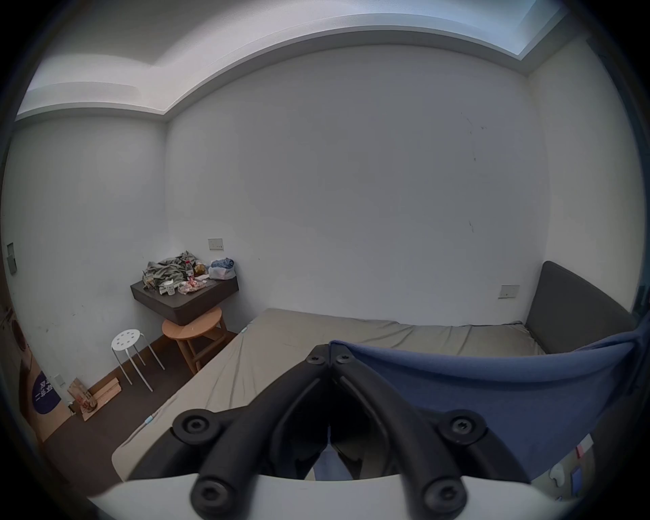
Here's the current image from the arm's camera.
Q1. Give the depth of pixel <162, 313> relative to the camera. Give it in millimeters.
A1. The camera depth at pixel <162, 313> is 1018 millimeters.

Q2. Camera-to-pixel <279, 159> range (millimeters)?
A2. Pixel <279, 159> sits 1120 millimeters from the camera.

Q3. i need the depth for pixel <218, 297>
Give it in millimeters.
A3. Pixel <218, 297> appears at a camera distance of 1272 millimeters.

